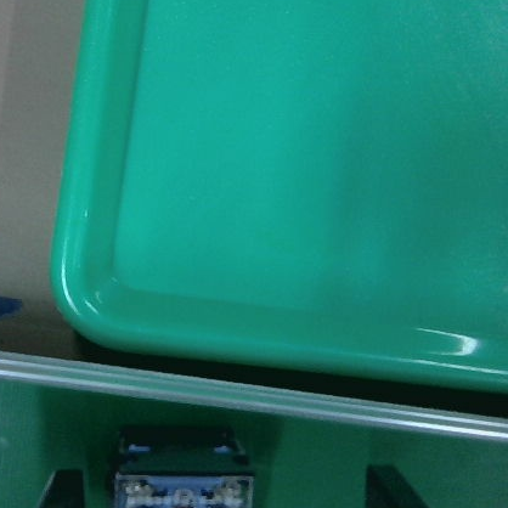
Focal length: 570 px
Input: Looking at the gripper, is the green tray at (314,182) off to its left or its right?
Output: Pretty sure it's right.
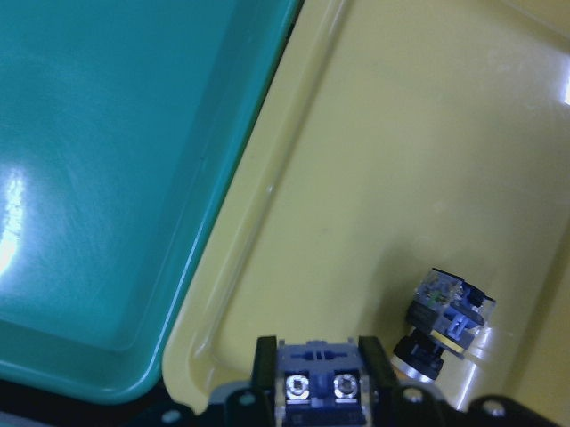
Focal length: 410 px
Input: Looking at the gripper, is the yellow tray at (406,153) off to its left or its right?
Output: Pretty sure it's right.
